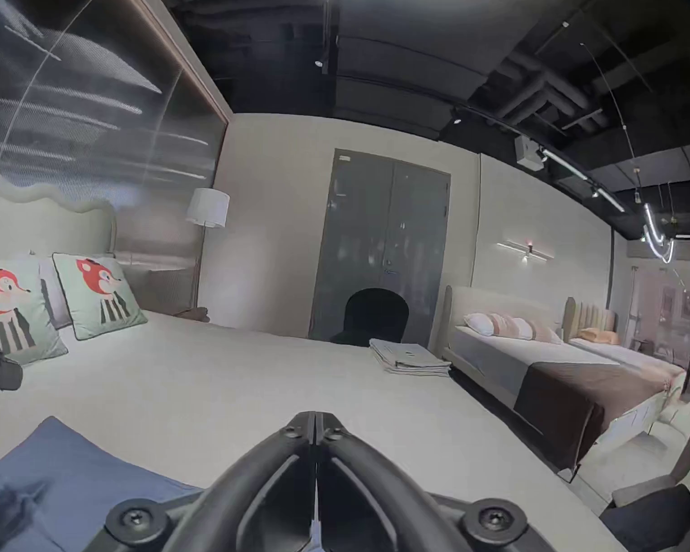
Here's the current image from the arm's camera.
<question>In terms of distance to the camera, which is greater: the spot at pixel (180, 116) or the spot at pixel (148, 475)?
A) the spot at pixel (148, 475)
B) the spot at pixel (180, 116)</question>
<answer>B</answer>
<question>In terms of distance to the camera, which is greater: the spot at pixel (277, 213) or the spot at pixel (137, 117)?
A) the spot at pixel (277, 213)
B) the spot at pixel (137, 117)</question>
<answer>A</answer>
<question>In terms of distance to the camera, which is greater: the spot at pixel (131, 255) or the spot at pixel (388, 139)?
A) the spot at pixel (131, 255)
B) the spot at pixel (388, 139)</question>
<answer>B</answer>
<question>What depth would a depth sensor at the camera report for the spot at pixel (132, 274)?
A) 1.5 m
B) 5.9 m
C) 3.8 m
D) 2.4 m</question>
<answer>A</answer>
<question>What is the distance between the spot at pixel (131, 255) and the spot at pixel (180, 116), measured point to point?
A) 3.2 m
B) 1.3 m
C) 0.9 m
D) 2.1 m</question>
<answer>B</answer>
